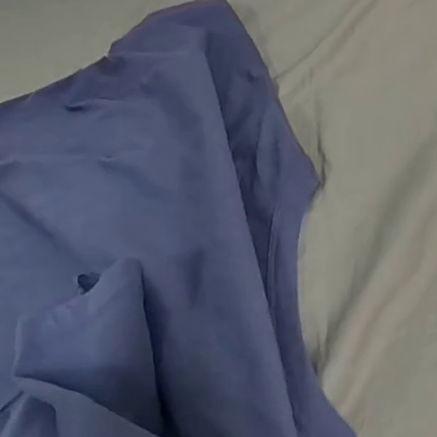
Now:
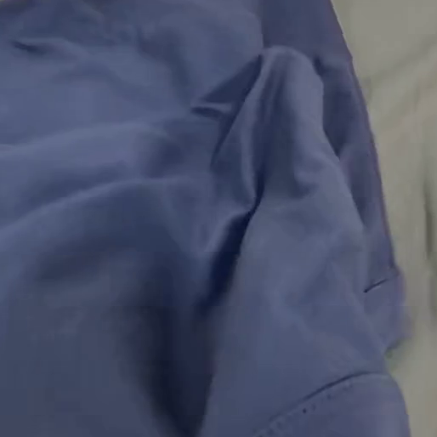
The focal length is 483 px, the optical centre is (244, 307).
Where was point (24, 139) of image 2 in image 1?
[88, 155]
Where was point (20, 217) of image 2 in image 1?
[97, 189]
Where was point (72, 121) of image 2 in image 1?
[114, 140]
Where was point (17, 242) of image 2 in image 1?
[98, 199]
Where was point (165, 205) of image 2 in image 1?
[173, 163]
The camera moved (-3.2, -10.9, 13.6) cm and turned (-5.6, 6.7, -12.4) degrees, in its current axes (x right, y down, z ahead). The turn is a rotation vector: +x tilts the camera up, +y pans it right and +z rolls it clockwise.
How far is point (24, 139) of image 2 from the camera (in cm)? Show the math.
Match in image 1: (88, 155)
Lens distortion: too large to triangulate
Depth by eye ≈ 20.2 cm
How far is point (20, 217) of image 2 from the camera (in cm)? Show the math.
Match in image 1: (97, 189)
Lens distortion: too large to triangulate
Depth by eye ≈ 18.0 cm
